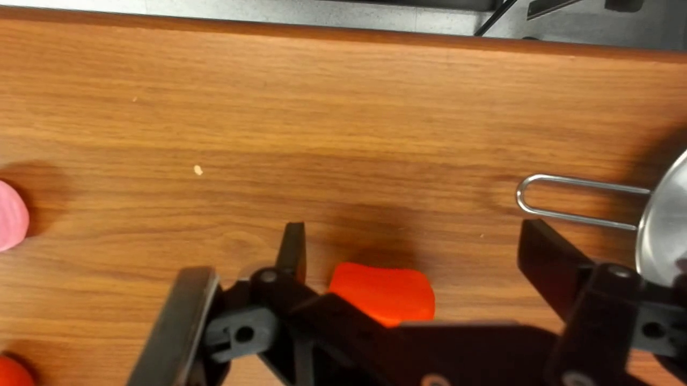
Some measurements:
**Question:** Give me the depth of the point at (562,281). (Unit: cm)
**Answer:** Approximately 13.2 centimetres

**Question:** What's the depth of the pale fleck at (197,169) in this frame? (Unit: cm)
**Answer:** Approximately 21.8 centimetres

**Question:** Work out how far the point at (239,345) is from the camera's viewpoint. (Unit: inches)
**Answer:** Approximately 4.4 inches

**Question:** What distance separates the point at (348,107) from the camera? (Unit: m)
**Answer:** Approximately 0.208 metres

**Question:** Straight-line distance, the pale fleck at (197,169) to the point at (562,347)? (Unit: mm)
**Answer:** Approximately 192 millimetres

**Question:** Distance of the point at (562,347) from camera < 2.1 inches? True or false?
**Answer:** False

